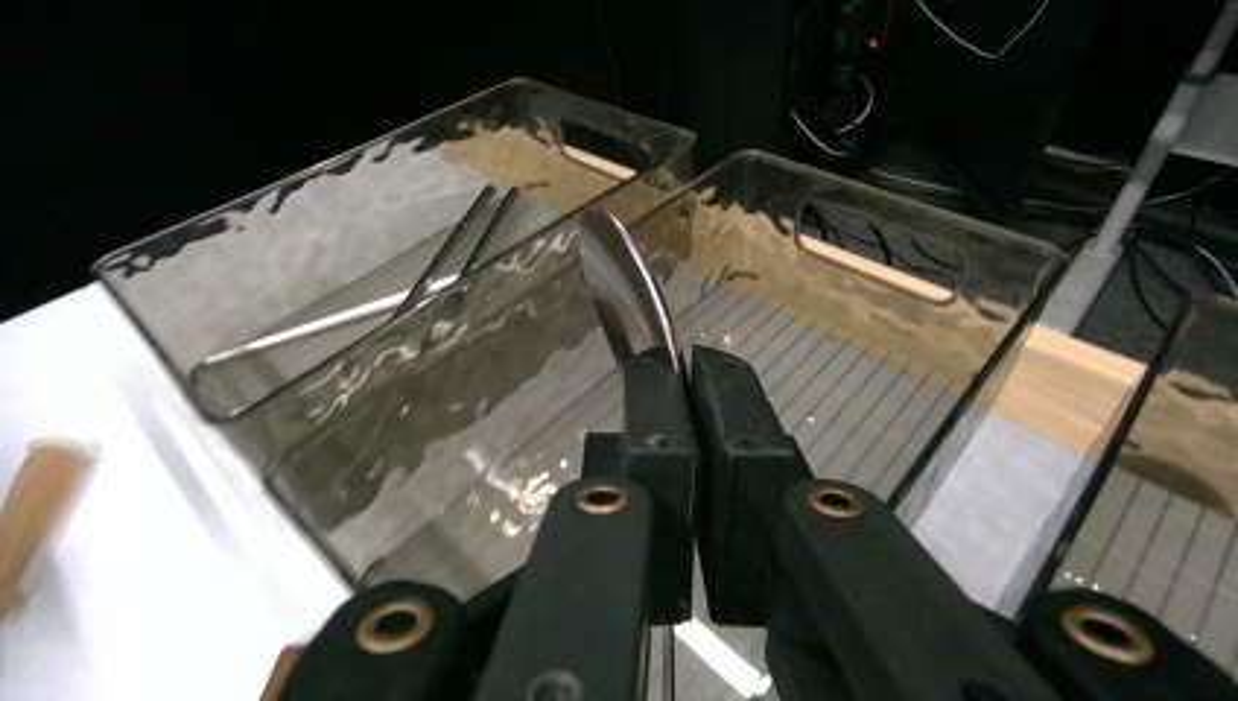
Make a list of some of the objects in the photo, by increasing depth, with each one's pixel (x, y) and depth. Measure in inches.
1. clear plastic bin: [1154, 527]; 9.3 in
2. wooden handle: [45, 486]; 11.2 in
3. clear plastic bin: [880, 328]; 12.4 in
4. clear plastic bin: [237, 302]; 13.7 in

